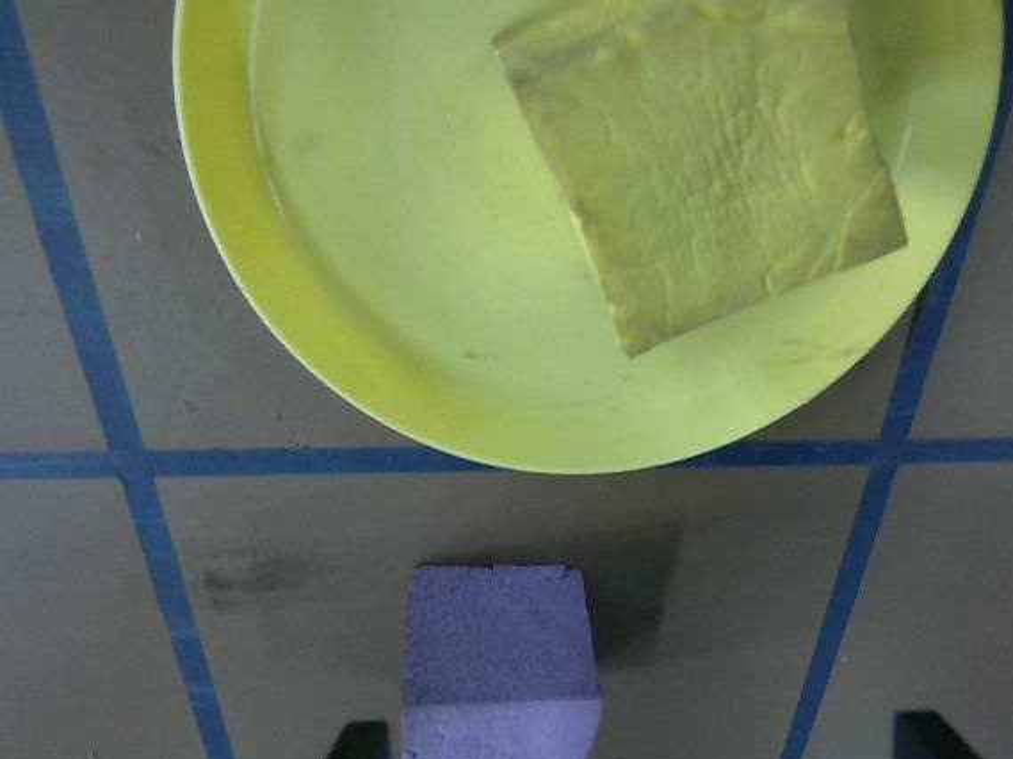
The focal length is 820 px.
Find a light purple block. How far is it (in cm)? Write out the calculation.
Pixel: (501, 669)
Endpoints: (403, 698), (600, 698)
Apparent size = 600 − 403 = 197 px
Actual size ≈ 5.7 cm
Distance from the camera = focal length × actual size / apparent size = 820 × 5.7 / 197 = 23.7 cm
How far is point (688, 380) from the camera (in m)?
0.239
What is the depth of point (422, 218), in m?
0.211
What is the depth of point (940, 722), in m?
0.138
